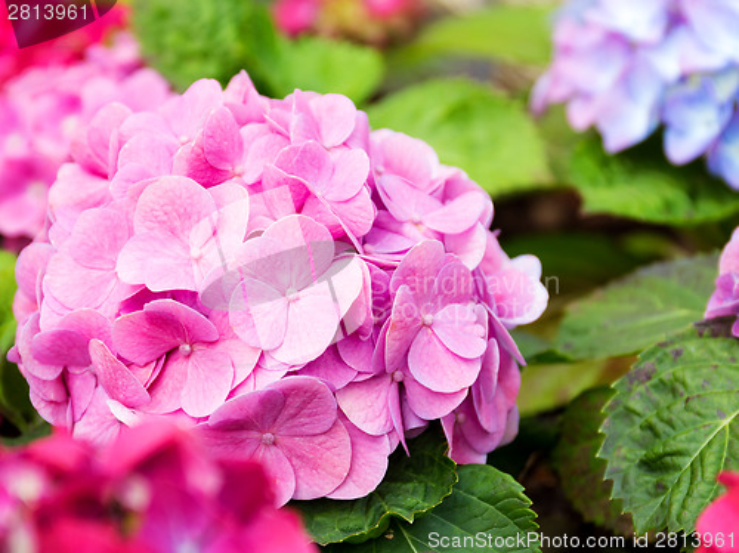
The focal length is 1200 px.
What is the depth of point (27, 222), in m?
0.45
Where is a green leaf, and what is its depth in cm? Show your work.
Pixel: (470, 132)
Opposite edges: (387, 96), (550, 175)
Size in the image = √((550 - 387)² + (175 - 96)²) = 181 px
Actual size ≈ 7.6 cm
Distance from the camera = focal length · actual size / size in the image = 1200 · 7.6 / 181 = 50.4 cm
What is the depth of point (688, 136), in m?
0.46
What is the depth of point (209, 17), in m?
0.47
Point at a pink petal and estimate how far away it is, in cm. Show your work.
Pixel: (160, 330)
Opposite edges: (113, 339), (212, 323)
Size in the image = √((212 - 113)² + (339 - 323)²) = 100 px
Actual size ≈ 2.6 cm
Distance from the camera = focal length · actual size / size in the image = 1200 · 2.6 / 100 = 31.2 cm
